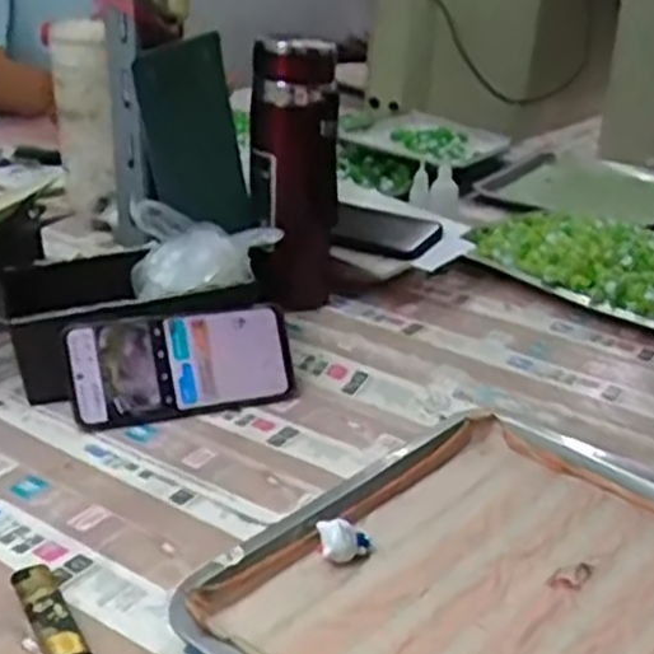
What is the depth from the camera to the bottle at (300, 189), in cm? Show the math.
Edge pixels: (293, 37), (293, 310)
Physical size across the view ≈ 24.5 cm
Size in the image = 310 - 37 = 273 px
Focal length ≈ 860 px
Distance = focal length * physical size / size in the image = 860 * 24.5 / 273 = 77.2 cm
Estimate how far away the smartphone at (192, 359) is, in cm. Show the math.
Edge pixels: (68, 378), (289, 352)
Physical size across the view ≈ 17.4 cm
Size in the image = sqrt((289 - 68)^2 + (378 - 352)^2) = 223 px
Distance = focal length * physical size / size in the image = 860 * 17.4 / 223 = 67.1 cm
